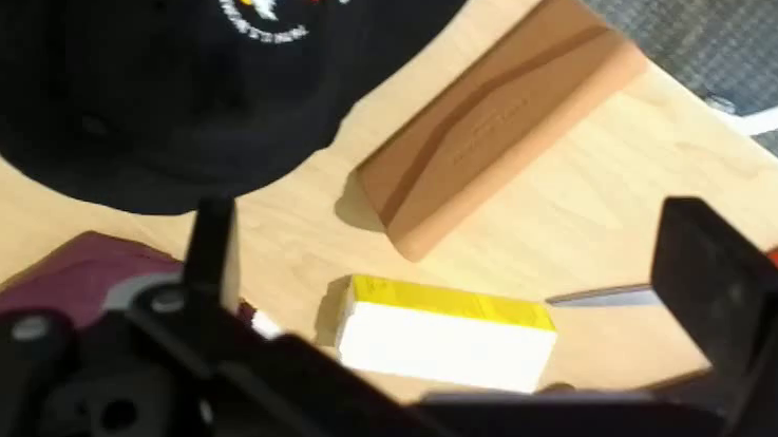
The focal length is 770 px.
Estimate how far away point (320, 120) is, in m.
0.383
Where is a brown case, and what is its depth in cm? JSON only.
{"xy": [562, 60], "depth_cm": 40.5}
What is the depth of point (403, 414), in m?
0.085
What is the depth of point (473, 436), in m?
0.090
